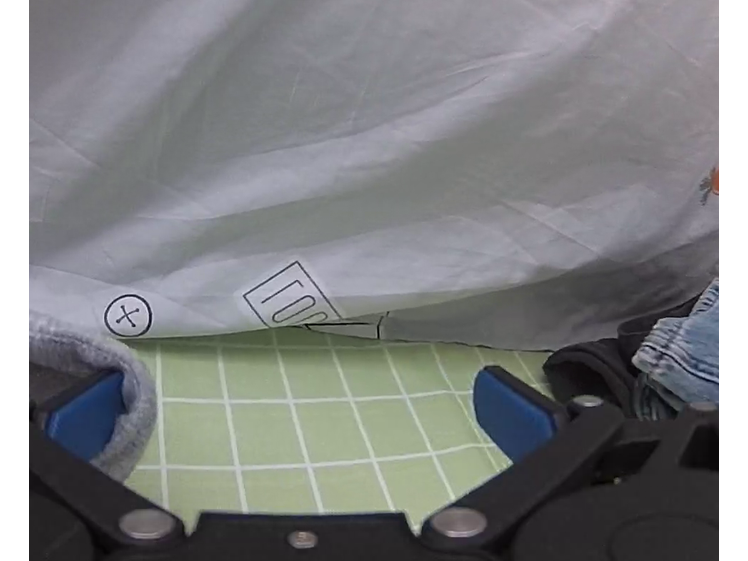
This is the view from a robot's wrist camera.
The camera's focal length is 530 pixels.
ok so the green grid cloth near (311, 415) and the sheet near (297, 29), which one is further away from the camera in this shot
The green grid cloth.

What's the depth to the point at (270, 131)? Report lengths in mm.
About 266 millimetres.

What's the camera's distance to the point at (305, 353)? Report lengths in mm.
About 340 millimetres.

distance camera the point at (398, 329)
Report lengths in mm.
About 371 millimetres.

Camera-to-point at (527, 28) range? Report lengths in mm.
About 253 millimetres.

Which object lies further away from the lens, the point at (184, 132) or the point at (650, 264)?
The point at (650, 264).

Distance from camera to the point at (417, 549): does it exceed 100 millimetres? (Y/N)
N.

